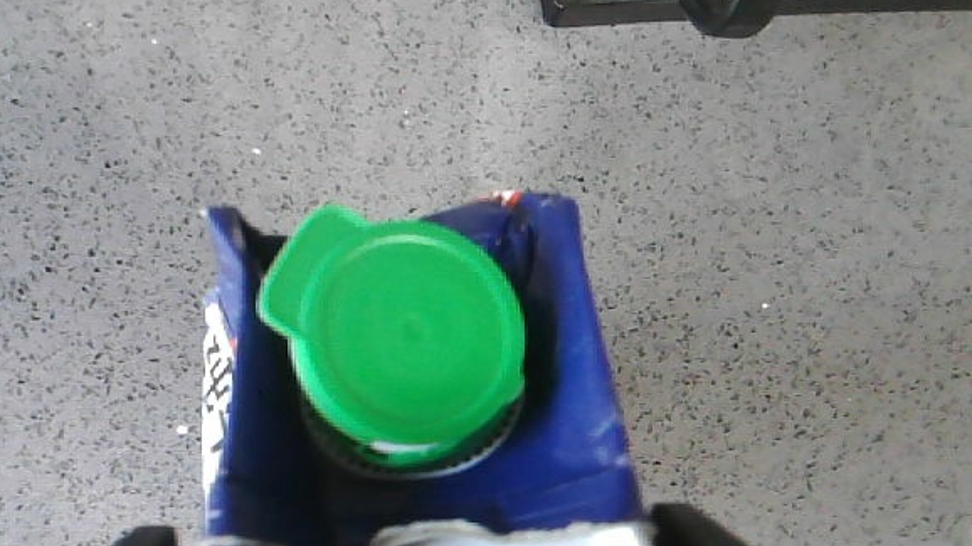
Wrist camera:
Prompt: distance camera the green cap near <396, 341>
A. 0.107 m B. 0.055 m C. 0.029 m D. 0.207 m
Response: A. 0.107 m

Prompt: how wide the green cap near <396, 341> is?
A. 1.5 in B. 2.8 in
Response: A. 1.5 in

